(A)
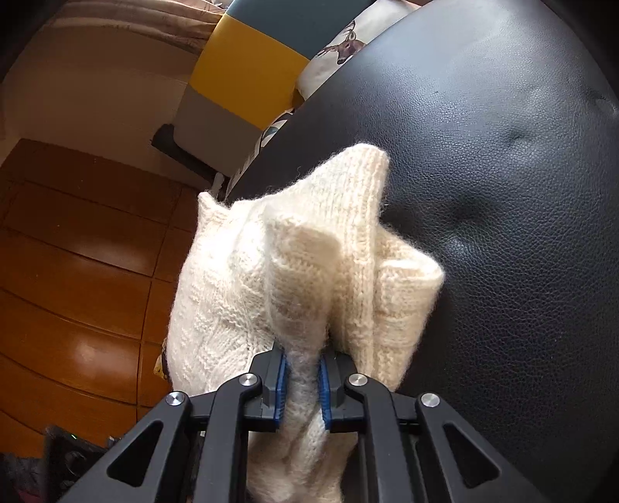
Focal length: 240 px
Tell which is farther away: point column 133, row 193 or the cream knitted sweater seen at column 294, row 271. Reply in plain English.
Point column 133, row 193 sits farther back.
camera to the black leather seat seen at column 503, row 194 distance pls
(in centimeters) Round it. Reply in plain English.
It's about 7 cm away.
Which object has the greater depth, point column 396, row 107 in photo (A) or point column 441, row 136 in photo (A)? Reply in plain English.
It would be point column 396, row 107 in photo (A).
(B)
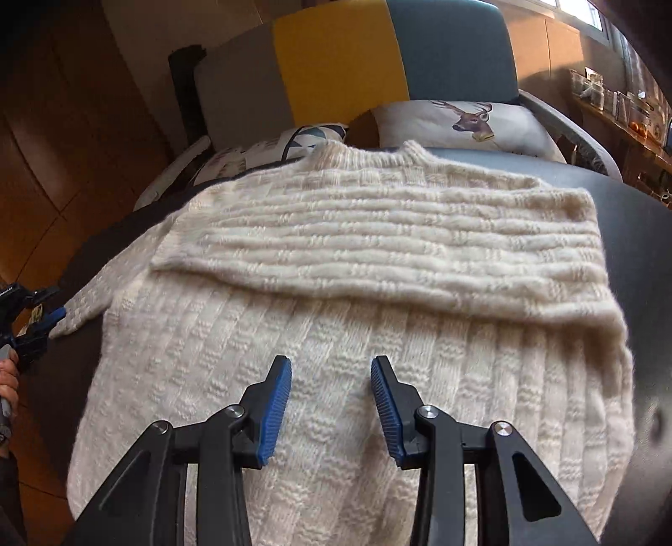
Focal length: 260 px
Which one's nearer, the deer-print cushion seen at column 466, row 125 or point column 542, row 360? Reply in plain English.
That's point column 542, row 360.
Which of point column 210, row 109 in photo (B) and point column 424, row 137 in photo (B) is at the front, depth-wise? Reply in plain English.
Going with point column 424, row 137 in photo (B).
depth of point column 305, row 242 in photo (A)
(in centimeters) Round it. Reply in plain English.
It's 8 cm away.
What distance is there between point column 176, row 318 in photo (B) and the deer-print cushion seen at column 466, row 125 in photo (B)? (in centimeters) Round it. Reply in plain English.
My estimate is 66 cm.
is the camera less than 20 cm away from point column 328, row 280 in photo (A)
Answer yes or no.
Yes
